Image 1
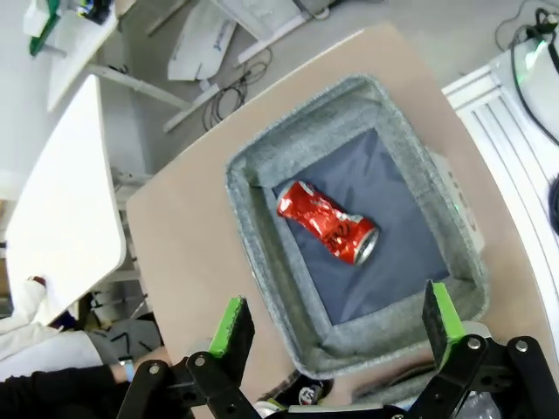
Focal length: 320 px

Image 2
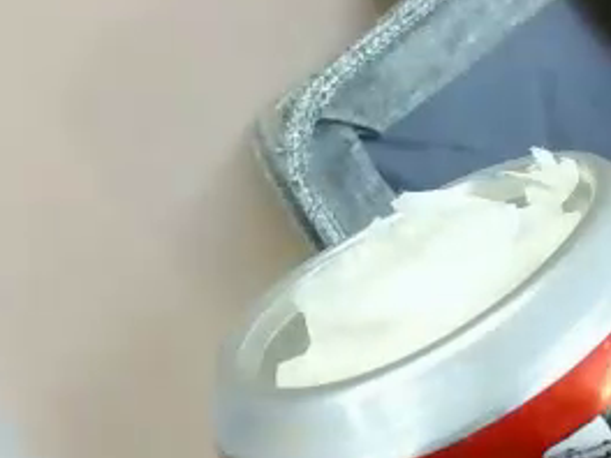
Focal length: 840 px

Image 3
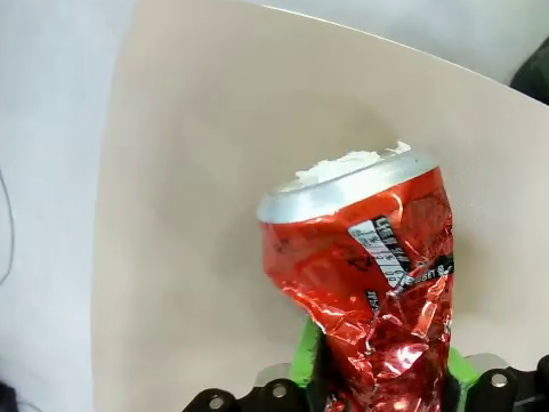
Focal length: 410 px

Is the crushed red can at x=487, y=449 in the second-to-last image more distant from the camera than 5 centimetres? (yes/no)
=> Yes
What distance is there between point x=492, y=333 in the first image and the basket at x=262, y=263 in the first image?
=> 29.2 centimetres
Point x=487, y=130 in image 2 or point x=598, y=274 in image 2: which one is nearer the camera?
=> Point x=598, y=274 in image 2
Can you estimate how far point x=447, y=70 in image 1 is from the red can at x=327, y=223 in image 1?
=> 114.2 centimetres
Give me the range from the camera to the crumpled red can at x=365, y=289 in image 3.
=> 10.4 centimetres
